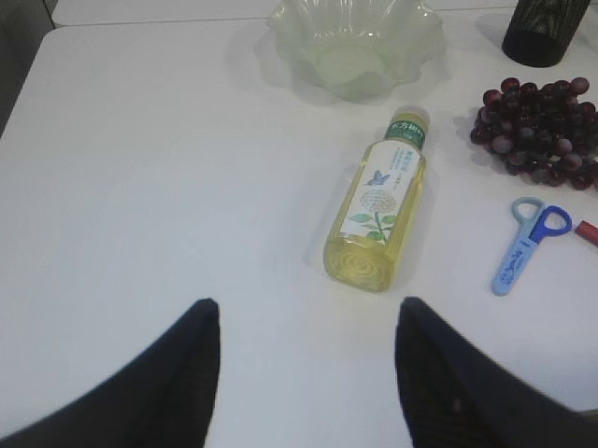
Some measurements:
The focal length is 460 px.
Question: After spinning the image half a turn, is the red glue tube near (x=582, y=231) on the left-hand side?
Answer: yes

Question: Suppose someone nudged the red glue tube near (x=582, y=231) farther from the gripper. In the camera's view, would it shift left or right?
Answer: right

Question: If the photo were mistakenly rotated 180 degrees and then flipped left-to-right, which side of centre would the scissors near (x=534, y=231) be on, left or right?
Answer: right

